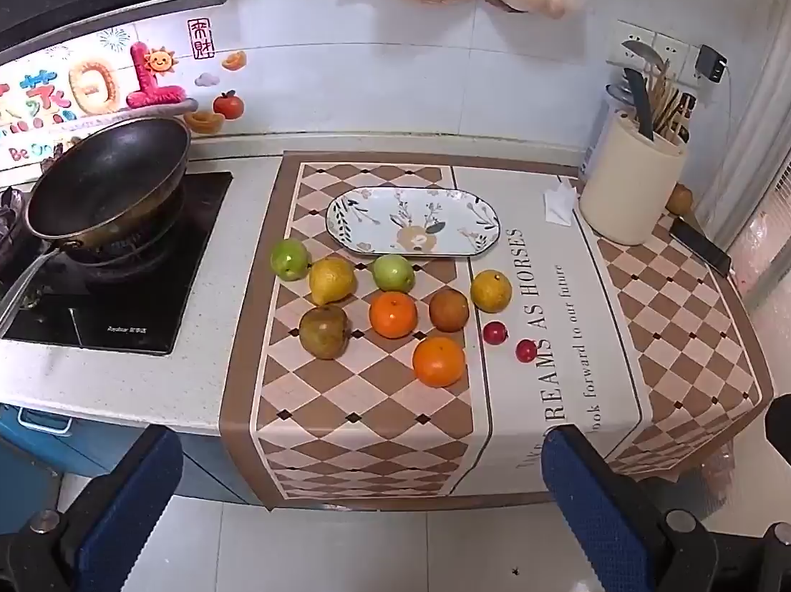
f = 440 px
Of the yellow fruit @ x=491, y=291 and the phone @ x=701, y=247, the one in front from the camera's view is the yellow fruit.
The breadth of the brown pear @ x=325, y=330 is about 6.4cm.
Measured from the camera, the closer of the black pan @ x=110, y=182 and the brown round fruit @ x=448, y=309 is the brown round fruit.
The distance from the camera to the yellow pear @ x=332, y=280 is 57.7cm.
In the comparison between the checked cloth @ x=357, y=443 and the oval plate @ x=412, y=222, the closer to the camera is the checked cloth.
